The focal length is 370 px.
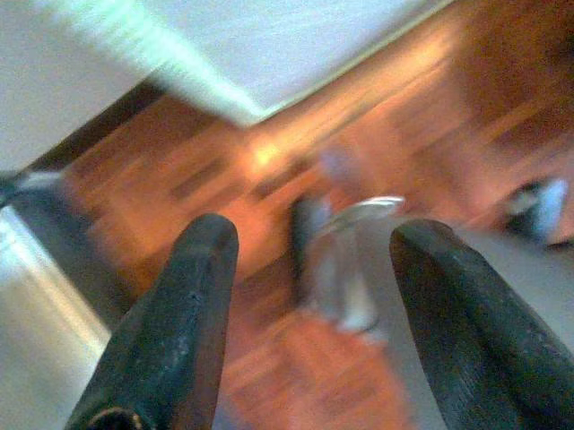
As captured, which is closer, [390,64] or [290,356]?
[390,64]

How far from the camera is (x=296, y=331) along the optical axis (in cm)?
69.6

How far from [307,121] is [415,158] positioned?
0.204 m

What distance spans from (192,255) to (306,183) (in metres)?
0.580

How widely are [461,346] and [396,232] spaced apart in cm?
3.7

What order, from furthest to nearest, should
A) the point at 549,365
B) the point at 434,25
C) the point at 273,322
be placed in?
the point at 273,322 → the point at 434,25 → the point at 549,365

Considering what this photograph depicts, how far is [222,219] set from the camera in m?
0.096

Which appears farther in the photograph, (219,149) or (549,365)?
(219,149)

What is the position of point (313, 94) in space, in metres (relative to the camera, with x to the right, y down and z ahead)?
(0.030, -0.212, 0.618)

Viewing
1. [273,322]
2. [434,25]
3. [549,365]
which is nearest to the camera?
[549,365]

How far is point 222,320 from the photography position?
0.261 ft

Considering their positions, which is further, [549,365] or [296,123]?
[296,123]

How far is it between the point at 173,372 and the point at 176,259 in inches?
0.93

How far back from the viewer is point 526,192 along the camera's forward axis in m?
0.662

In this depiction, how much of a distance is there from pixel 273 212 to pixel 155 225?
22.1 cm

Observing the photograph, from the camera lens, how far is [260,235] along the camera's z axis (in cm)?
66.5

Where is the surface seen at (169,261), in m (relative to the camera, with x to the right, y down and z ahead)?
(-0.025, 0.009, 0.073)

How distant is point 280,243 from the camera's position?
668mm

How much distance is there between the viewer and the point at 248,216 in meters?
0.659

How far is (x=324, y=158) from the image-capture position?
25.21 inches

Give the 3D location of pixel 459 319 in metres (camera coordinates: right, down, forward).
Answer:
(0.031, 0.019, 0.070)

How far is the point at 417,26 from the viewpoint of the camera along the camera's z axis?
23.68 inches
